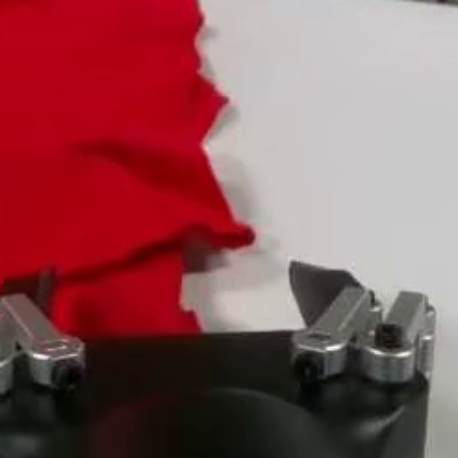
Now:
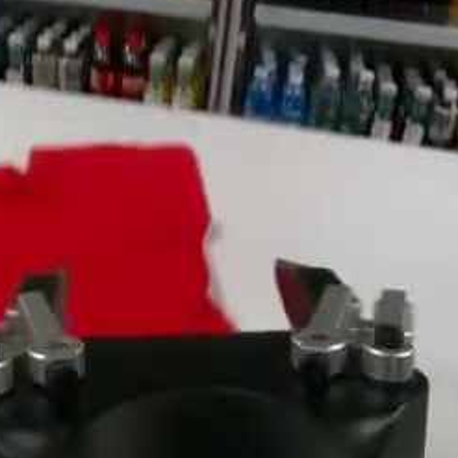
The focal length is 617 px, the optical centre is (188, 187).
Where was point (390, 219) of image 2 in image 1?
[374, 72]
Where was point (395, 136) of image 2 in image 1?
hidden
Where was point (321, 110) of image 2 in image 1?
out of view
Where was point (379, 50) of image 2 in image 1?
out of view
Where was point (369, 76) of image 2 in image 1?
out of view
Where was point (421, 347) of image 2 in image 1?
[416, 204]
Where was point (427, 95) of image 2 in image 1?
out of view
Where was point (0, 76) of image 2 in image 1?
out of view
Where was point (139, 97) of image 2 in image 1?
out of view
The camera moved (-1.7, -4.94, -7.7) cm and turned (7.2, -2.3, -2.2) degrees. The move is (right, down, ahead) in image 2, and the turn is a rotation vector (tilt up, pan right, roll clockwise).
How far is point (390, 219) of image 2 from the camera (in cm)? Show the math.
Match in image 1: (374, 72)
Lens distortion: small
Corrected for the turn = (374, 72) rotated by (-7.2, 2.3, 2.2) degrees = (401, 157)
Parallax in y = 157 - 219 = -62 px
Pixels from centre = 157 - 187 = -30 px
Depth = (focal length × move down - pixels from centre × move ahead) / parallax = (617 × (-4.94) - (-30) × (-7.7)) / (-62) = (-3047.98 - 231) / (-62) = -3278.98 / (-62) = 52.9 cm
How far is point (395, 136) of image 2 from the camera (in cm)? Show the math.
Match in image 1: hidden, so can't triangulate
Depth by eye ≈ 148.7 cm
